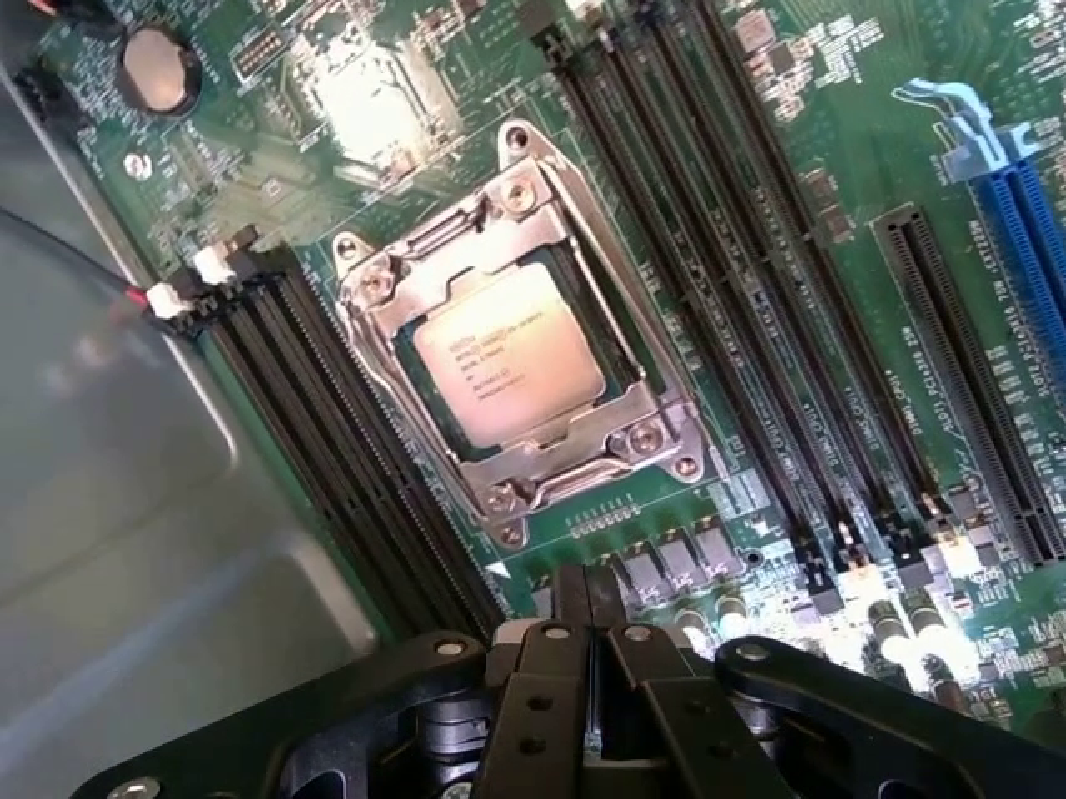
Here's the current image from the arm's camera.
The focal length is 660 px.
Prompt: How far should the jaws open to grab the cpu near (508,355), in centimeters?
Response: Close to 4.3 cm.

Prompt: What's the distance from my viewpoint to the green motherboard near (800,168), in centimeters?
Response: Roughly 15.1 cm.

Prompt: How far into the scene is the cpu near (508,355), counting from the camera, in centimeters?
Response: Maybe 17.3 cm.

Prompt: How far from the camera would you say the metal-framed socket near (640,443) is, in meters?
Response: 0.173 m from the camera.

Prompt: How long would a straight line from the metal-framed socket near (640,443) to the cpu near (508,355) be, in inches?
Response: approx 1.6 in

